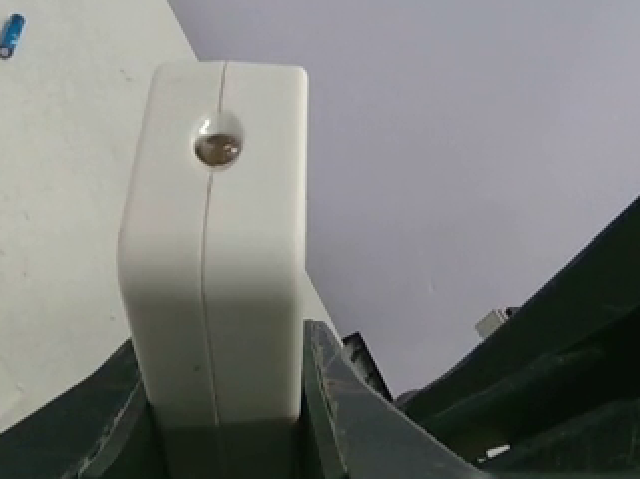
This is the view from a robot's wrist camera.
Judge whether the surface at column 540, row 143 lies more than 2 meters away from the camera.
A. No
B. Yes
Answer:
A
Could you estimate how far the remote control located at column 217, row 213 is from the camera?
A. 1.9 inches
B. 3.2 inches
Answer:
B
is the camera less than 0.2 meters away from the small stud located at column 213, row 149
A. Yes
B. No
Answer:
A
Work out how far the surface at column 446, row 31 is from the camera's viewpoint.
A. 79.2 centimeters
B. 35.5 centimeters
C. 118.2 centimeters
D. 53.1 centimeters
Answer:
A
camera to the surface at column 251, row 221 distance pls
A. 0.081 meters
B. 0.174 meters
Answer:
A
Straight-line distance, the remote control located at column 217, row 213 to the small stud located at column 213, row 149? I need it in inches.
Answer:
0.4 inches
